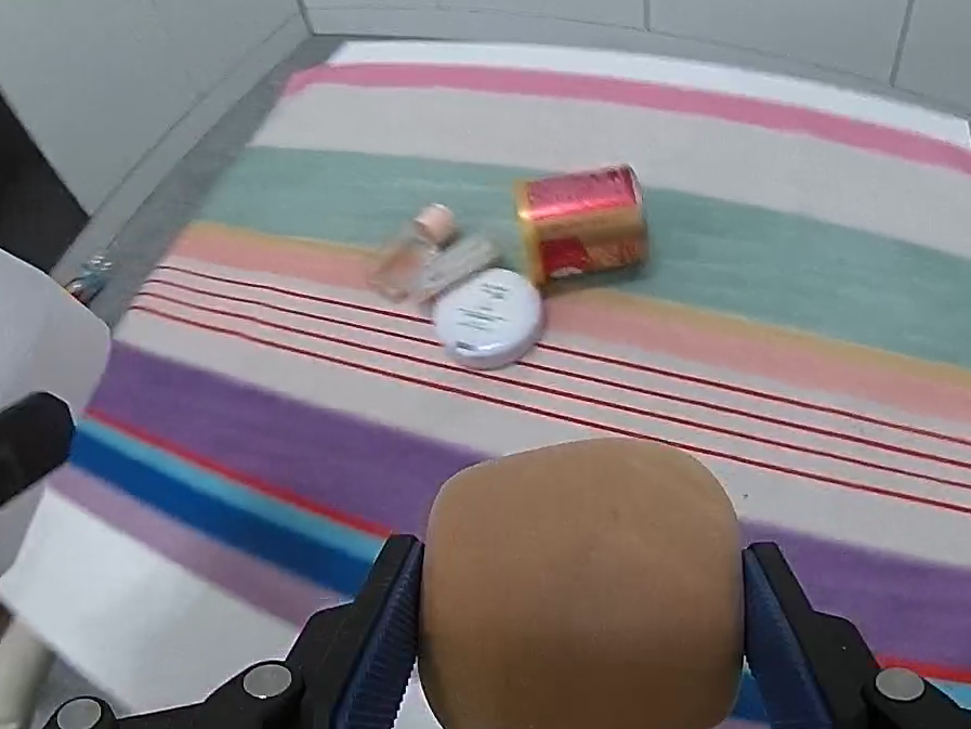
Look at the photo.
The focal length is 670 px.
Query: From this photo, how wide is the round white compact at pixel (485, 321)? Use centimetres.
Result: 5.5
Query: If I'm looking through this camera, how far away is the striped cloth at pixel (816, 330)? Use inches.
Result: 13.3
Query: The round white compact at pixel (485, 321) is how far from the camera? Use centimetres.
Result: 33.9
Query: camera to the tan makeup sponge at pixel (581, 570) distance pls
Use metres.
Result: 0.106
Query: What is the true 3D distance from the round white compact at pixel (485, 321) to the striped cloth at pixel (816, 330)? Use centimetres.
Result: 17.4
